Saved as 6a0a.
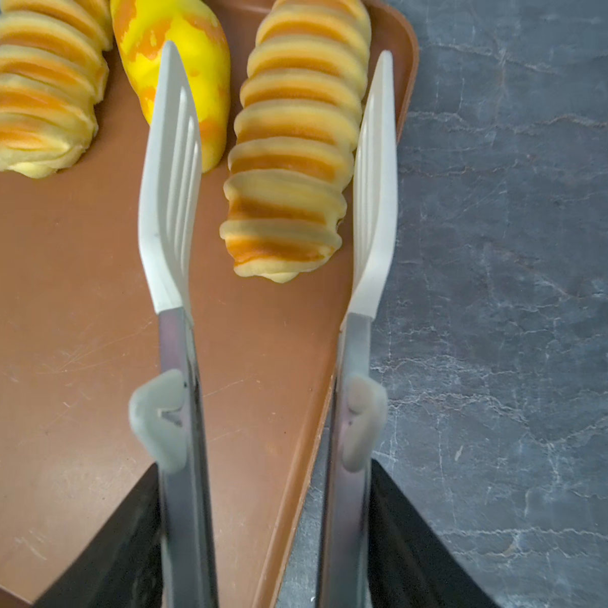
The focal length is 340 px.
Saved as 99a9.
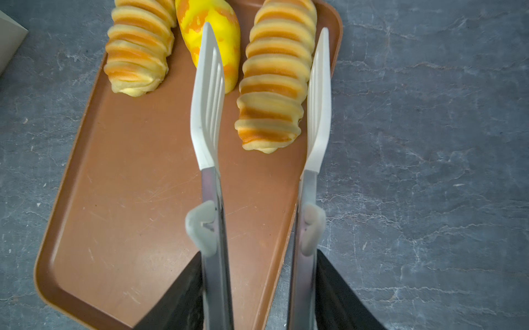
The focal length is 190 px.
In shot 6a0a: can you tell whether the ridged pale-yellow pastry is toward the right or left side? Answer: left
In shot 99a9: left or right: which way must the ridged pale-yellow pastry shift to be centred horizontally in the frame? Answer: right
